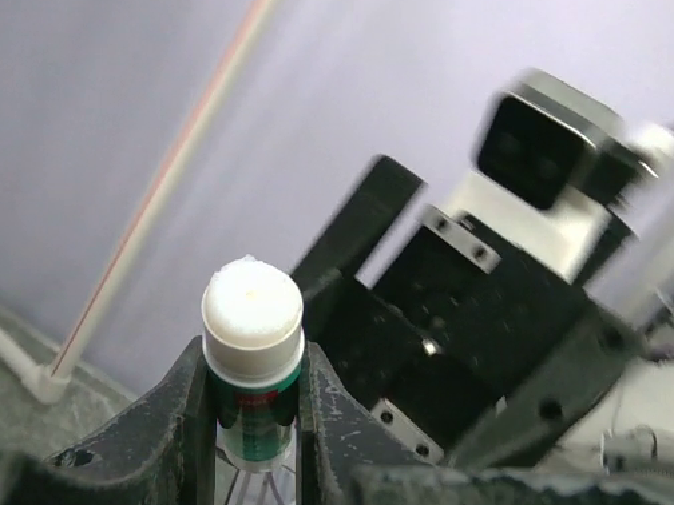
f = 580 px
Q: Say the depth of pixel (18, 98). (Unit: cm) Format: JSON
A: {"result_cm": 75.2}
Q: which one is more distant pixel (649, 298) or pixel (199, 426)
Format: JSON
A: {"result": "pixel (649, 298)"}
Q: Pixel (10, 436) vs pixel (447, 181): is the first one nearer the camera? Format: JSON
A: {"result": true}
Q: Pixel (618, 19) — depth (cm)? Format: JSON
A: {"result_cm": 75.8}
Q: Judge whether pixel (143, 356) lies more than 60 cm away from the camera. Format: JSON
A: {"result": true}
